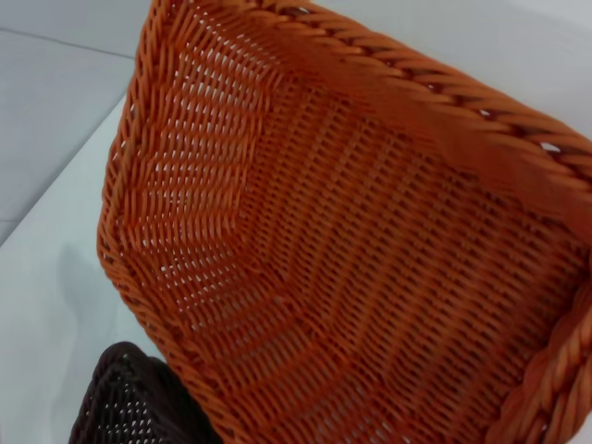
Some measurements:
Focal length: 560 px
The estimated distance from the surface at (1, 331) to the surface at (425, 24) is 599 mm.
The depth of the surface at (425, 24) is 295 mm.
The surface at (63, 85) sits 454 mm from the camera.
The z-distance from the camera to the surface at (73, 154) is 555 mm.
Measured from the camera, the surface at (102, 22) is 401 mm away.
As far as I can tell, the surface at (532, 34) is 258 mm from the camera.
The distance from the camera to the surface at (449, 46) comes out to 285 mm.
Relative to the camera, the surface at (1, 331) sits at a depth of 659 mm.
